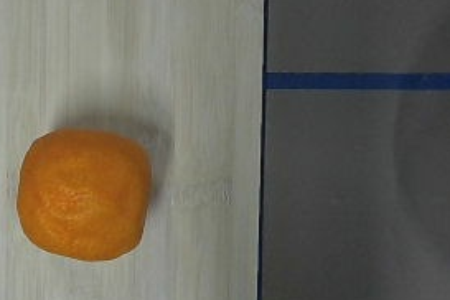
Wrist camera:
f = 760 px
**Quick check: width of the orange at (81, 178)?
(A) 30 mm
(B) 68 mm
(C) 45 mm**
B

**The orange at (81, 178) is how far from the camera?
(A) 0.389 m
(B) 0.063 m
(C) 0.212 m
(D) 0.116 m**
A

